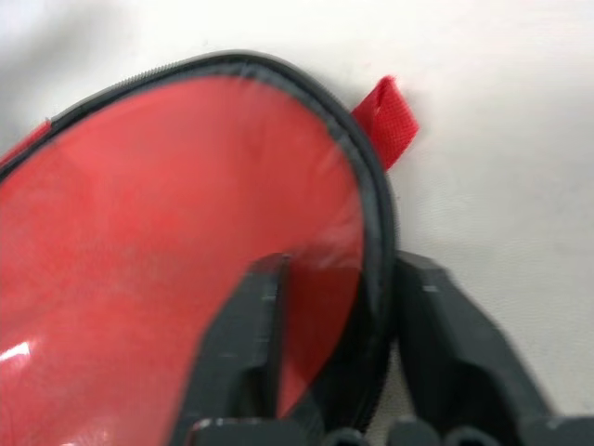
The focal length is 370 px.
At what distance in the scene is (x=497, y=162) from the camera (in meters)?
0.114

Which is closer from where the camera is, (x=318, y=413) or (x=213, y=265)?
(x=318, y=413)

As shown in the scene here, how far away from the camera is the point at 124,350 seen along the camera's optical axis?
0.105 metres

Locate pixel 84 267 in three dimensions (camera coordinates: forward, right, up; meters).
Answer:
(0.122, -0.070, -0.015)

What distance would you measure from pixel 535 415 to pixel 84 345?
0.375ft

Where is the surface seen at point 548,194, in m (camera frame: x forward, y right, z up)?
(0.106, 0.075, 0.008)

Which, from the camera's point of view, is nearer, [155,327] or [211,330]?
[211,330]

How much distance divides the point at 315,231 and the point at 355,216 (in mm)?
11

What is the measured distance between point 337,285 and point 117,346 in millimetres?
68

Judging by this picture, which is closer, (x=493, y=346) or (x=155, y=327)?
(x=493, y=346)

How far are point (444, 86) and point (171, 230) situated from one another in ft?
0.348

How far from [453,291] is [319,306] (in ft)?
0.101

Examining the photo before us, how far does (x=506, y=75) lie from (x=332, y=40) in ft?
0.225

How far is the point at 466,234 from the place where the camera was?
0.357ft

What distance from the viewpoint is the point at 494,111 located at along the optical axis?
0.396ft

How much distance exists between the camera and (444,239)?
11.0 centimetres

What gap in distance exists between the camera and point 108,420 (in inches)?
3.88

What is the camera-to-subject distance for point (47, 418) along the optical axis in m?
0.103

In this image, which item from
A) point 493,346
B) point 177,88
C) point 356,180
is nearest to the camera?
point 493,346

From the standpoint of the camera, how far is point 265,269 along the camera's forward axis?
79 millimetres

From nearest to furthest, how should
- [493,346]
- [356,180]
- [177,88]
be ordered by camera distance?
1. [493,346]
2. [356,180]
3. [177,88]

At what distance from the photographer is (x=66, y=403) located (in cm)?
10.4

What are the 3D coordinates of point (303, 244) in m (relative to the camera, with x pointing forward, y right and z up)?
(0.096, 0.003, -0.006)
